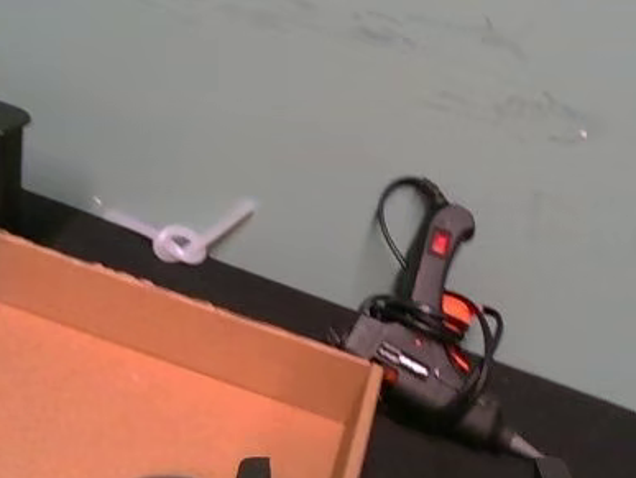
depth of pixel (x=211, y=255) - 419 mm
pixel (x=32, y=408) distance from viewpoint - 282 mm
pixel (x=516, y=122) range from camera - 331 mm
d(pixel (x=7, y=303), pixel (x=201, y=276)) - 106 mm
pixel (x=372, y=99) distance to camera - 349 mm
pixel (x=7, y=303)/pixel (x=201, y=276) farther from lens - pixel (x=201, y=276)
